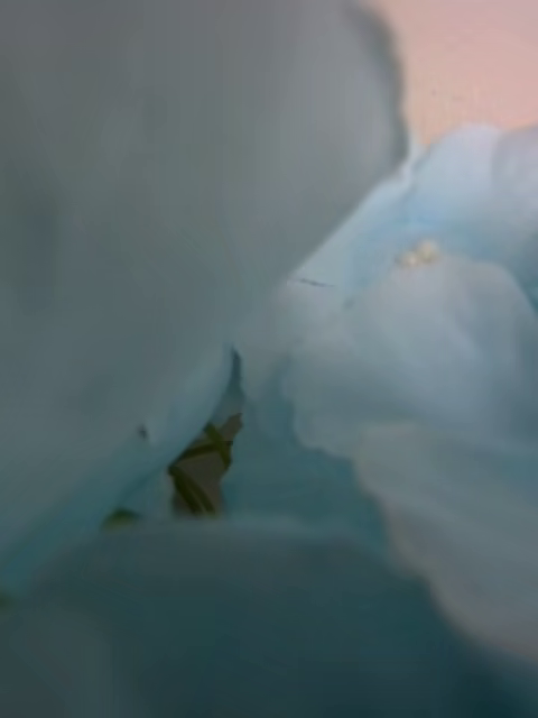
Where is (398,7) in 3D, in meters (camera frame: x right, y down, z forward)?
(0.030, -0.080, 0.098)

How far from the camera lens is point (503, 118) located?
0.099 metres

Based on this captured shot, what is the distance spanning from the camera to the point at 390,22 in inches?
3.89

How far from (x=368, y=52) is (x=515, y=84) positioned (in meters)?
0.034

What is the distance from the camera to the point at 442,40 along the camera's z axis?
98 mm

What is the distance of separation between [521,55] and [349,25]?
39 mm

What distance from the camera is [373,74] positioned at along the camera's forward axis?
101 millimetres

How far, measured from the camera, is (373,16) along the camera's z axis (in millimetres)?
99

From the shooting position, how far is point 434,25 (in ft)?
0.322

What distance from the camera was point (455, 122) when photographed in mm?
100

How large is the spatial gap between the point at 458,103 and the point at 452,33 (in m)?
0.015

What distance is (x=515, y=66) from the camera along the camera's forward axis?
97mm

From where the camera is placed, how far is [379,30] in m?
0.099

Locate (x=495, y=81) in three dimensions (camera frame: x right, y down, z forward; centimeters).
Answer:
(5.2, -6.3, 9.8)

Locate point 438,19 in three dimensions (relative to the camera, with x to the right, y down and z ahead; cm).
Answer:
(3.9, -7.7, 9.8)
